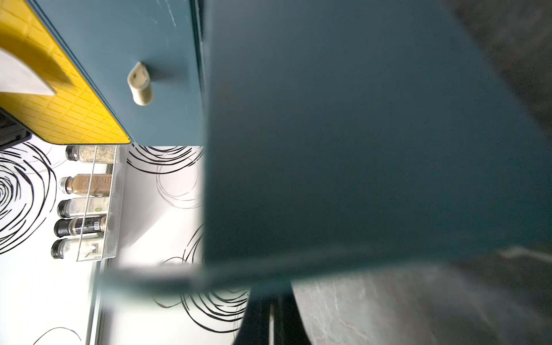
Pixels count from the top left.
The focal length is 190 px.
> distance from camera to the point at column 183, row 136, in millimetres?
It's 195 millimetres away.
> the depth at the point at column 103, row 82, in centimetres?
The camera is 13.2 centimetres from the point at column 103, row 82.
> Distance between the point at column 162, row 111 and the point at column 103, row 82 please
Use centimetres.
My estimate is 3.9 centimetres.
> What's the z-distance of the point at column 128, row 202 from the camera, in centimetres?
59.0 centimetres from the camera.
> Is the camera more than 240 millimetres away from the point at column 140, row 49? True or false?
False.
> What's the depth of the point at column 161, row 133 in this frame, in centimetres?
I'd say 18.8 centimetres.
